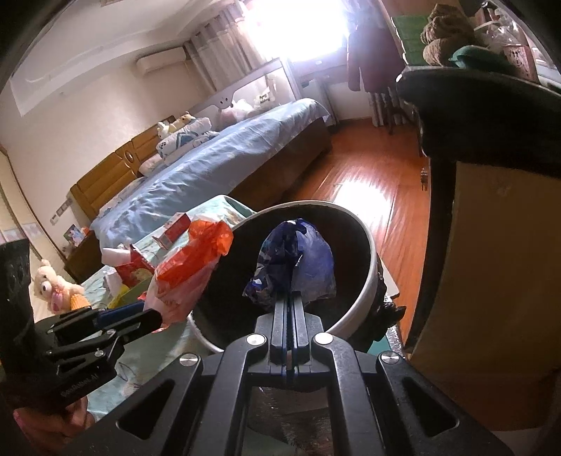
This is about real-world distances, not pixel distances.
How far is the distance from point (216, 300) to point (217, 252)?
0.093 metres

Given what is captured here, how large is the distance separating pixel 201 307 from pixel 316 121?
1.677 m

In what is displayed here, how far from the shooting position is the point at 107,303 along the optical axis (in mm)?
356

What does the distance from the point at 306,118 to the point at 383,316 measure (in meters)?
1.545

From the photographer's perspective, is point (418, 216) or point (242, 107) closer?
point (418, 216)

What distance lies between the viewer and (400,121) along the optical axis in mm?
1753

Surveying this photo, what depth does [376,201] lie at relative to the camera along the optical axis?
104.9cm

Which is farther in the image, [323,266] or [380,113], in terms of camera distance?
[380,113]

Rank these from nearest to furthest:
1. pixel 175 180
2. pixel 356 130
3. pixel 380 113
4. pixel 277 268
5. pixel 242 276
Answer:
pixel 277 268 → pixel 242 276 → pixel 175 180 → pixel 380 113 → pixel 356 130

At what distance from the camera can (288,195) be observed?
1.396 m

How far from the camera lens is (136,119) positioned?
2.074 metres

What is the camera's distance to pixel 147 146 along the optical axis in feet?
7.340

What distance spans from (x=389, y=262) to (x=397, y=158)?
0.958 meters

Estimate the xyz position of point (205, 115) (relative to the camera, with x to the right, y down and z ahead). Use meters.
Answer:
(-0.961, -1.511, 2.172)

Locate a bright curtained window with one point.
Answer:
(298, 31)

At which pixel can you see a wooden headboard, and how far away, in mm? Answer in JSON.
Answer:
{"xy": [105, 175], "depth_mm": 1842}

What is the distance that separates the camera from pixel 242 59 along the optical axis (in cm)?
204.8

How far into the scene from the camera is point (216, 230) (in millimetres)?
178

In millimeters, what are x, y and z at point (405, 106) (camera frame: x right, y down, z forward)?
(1203, -1342, 1608)
